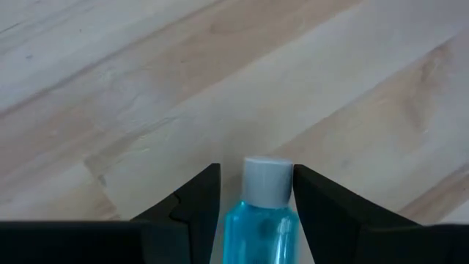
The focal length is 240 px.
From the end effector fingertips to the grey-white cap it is 0.013 metres.
